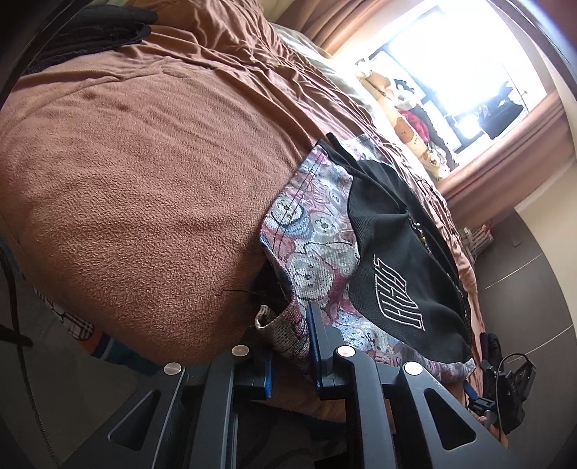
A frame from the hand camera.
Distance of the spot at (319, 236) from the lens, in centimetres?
17.6
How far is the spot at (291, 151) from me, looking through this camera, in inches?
9.6
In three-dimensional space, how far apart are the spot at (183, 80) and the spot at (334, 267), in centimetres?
28.5
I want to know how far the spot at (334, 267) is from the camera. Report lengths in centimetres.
16.0
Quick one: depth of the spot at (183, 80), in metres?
0.195
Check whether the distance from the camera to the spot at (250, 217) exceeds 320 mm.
No
